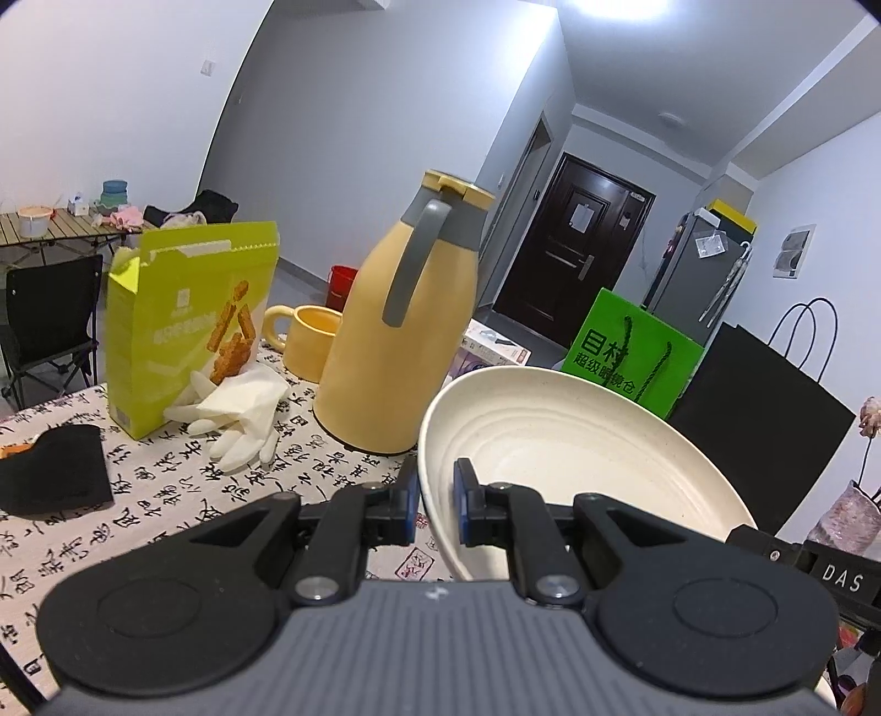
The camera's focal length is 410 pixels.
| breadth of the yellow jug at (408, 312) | 0.134 meters |
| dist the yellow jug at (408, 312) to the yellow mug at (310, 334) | 0.196 meters |
